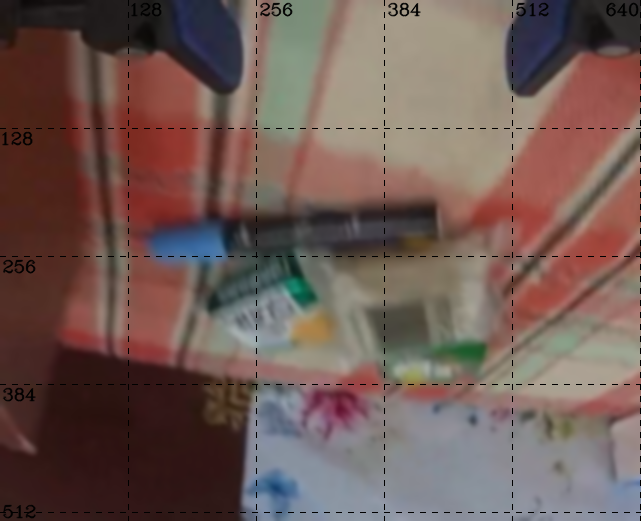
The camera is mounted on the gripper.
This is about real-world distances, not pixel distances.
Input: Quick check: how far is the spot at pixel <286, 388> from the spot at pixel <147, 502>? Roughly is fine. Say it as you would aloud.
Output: Fourteen centimetres.
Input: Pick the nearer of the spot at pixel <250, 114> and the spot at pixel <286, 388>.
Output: The spot at pixel <250, 114>.
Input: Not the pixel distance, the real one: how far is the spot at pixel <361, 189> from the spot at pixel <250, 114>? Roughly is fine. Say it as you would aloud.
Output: Six centimetres.
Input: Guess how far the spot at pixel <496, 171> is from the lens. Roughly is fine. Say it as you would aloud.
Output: Twenty-four centimetres.
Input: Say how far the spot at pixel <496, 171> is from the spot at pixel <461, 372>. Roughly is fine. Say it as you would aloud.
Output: Fifteen centimetres.
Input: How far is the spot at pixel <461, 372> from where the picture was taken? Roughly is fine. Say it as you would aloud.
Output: Thirty-five centimetres.
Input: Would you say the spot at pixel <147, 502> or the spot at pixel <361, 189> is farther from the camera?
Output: The spot at pixel <147, 502>.
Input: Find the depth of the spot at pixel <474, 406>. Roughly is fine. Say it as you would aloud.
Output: Fifty-one centimetres.
